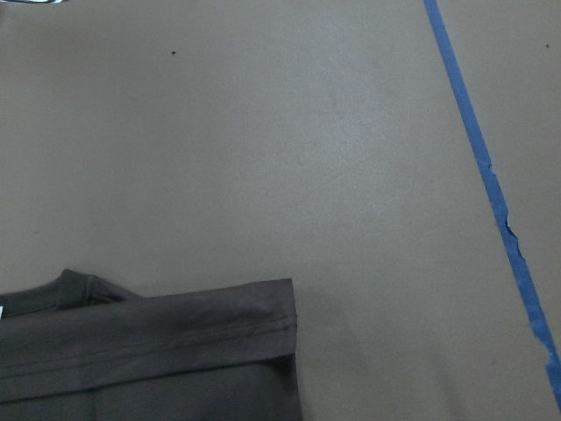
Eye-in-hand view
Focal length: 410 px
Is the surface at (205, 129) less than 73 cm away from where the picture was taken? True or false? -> true
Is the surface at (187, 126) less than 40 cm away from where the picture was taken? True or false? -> true
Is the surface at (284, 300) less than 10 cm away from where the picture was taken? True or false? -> false
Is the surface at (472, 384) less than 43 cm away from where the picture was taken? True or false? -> true
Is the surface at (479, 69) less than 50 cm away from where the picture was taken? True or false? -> true
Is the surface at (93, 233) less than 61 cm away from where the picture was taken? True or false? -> true
